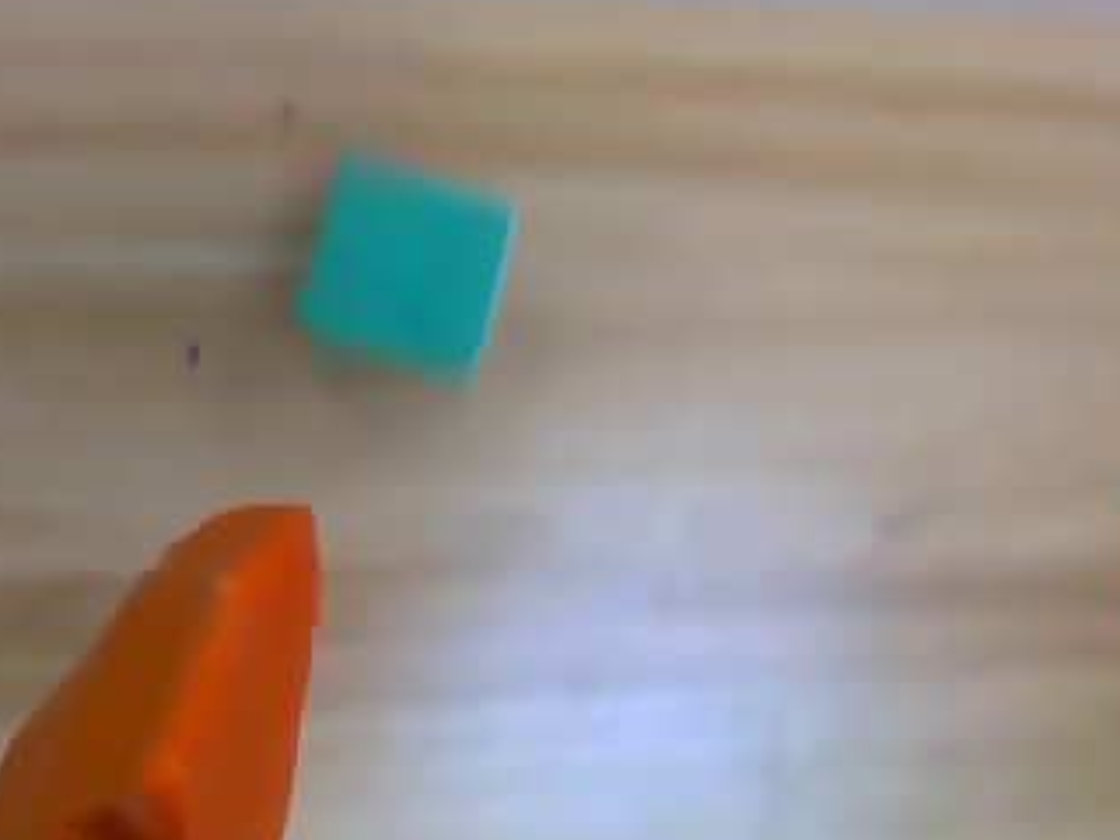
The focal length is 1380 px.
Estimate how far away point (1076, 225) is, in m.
0.37
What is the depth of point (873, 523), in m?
0.37
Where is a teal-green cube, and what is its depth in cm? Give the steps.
Pixel: (411, 257)
Edges: (320, 242), (499, 291)
Apparent span = √((499 − 320)² + (291 − 242)²) = 186 px
Actual span ≈ 4.0 cm
Depth = focal length × actual span ÷ apparent span = 1380 × 4.0 ÷ 186 = 29.7 cm
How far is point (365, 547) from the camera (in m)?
0.34
